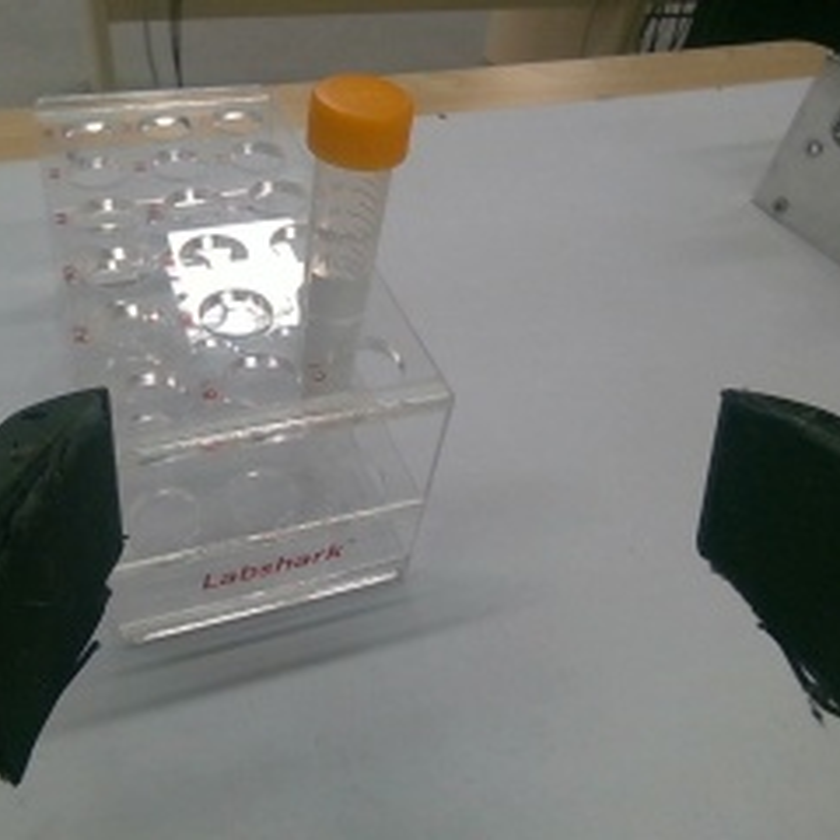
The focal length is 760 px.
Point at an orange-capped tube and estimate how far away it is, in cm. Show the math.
Position in the image: (362, 117)
Edge pixels: (349, 388), (362, 77)
Apparent size = sqrt((362 - 349)^2 + (388 - 77)^2) = 311 px
True size: about 6.4 cm
Depth = focal length * true size / apparent size = 760 * 6.4 / 311 = 15.6 cm
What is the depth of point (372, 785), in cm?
17.6
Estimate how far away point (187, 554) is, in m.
0.178
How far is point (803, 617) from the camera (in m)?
0.083
